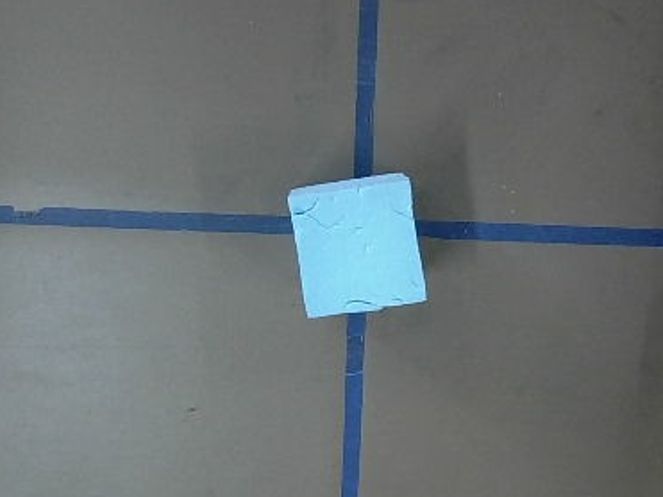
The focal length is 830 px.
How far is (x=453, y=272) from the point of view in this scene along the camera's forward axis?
0.465 meters

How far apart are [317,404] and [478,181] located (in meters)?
0.157

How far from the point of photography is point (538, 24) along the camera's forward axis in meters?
0.442

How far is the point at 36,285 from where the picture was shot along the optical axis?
0.470 m

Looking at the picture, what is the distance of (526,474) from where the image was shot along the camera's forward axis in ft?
1.584

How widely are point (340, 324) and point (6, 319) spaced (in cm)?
18.9

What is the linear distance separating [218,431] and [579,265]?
228 millimetres

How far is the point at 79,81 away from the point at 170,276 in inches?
4.48

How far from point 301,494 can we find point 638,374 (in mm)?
210

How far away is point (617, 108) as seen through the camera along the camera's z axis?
1.470 feet

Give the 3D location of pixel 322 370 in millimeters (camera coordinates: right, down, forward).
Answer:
(-5, 70, 475)

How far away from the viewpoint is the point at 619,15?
0.441 meters

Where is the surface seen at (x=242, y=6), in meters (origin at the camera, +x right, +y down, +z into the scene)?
(-0.046, -0.126, 0.444)

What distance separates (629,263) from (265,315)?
20.7cm

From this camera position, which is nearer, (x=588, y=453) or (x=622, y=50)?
(x=622, y=50)

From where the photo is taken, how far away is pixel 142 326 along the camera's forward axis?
0.473m

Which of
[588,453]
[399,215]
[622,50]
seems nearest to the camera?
[399,215]

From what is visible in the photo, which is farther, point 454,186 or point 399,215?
point 454,186

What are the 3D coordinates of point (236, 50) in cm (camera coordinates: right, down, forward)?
(-5.0, -10.4, 44.8)

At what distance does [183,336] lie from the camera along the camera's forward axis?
0.473 meters

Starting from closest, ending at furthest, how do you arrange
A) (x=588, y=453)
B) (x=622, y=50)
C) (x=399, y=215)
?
(x=399, y=215), (x=622, y=50), (x=588, y=453)

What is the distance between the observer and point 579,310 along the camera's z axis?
0.466 m
